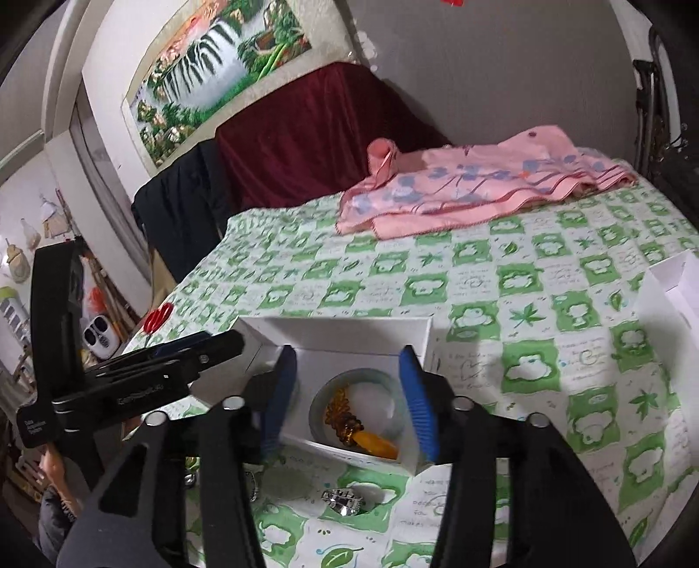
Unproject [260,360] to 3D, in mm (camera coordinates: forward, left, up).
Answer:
(255, 88, -73)

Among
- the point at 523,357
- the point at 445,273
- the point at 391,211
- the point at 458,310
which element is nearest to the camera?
the point at 523,357

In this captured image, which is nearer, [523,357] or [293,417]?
[523,357]

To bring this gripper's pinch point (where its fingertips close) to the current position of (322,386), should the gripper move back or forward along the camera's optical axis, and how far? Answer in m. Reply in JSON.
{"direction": "forward", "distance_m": 0.066}

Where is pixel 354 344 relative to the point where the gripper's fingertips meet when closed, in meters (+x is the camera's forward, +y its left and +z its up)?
(0.083, -0.004, -0.009)

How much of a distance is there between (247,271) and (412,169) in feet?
1.283

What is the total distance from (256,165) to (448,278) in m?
0.561

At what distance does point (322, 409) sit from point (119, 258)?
2722 mm

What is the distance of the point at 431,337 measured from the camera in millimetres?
161

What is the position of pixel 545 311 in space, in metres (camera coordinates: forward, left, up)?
(0.176, -0.161, -0.019)

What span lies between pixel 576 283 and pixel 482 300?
0.096 metres

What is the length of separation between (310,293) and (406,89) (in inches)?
22.81

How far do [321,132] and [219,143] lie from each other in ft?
1.032

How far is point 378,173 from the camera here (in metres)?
0.477

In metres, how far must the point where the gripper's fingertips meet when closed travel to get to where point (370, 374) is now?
0.069

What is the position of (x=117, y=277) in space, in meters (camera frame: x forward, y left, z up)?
(1.840, 2.167, 0.099)

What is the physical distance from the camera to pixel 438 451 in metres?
0.063

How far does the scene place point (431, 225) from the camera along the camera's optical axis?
1.037ft

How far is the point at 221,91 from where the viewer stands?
24.90 inches

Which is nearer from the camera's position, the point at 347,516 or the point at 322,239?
the point at 347,516

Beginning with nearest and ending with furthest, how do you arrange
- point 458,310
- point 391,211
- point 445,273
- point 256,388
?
point 256,388
point 458,310
point 445,273
point 391,211

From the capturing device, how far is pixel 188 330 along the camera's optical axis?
360 millimetres

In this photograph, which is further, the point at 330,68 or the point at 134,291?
the point at 134,291

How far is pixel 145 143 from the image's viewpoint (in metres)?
0.893

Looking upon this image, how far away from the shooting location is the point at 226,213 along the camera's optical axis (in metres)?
0.819

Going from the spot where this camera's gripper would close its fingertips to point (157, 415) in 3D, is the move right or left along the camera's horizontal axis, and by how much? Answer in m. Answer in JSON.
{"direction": "left", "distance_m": 0.060}

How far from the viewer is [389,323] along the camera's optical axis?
181 mm
